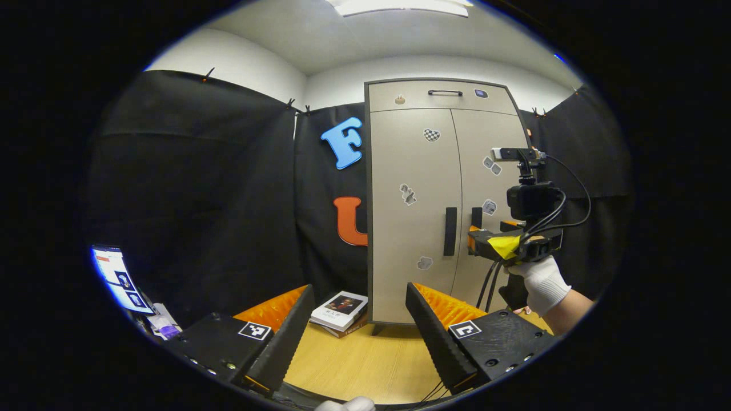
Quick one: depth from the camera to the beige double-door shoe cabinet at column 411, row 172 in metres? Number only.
0.469

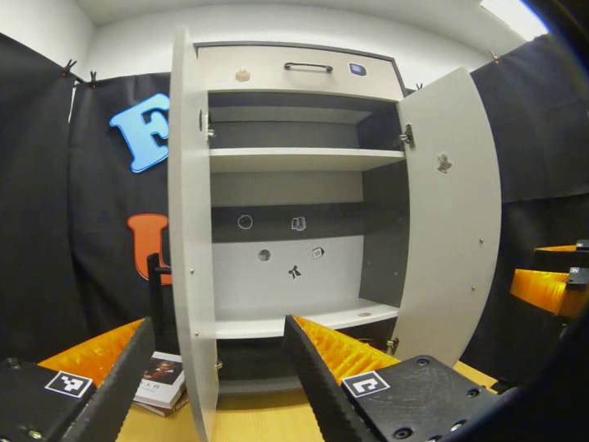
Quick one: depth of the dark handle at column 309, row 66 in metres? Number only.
0.454

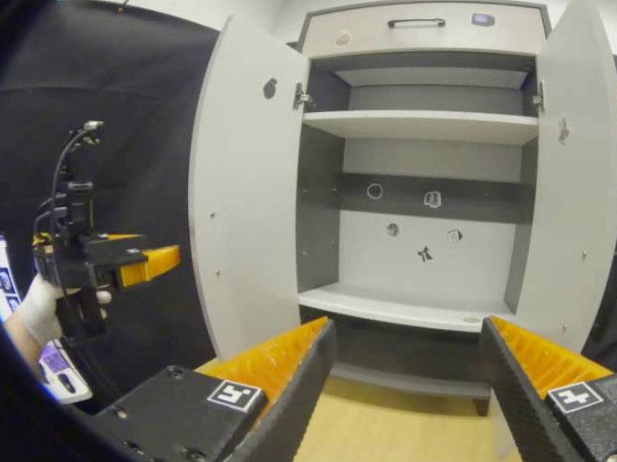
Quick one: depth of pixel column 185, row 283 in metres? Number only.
1.156

